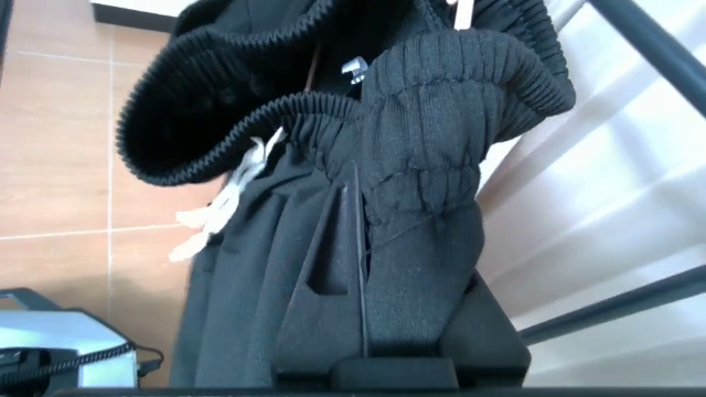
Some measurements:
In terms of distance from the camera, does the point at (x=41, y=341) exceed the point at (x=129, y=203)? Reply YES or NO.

NO

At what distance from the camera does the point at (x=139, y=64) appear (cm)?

145.8cm

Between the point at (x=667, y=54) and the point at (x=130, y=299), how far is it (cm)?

123.3cm

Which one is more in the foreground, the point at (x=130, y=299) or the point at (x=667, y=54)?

The point at (x=667, y=54)

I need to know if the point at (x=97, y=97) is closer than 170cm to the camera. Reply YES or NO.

YES

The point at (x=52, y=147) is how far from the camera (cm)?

113.8cm

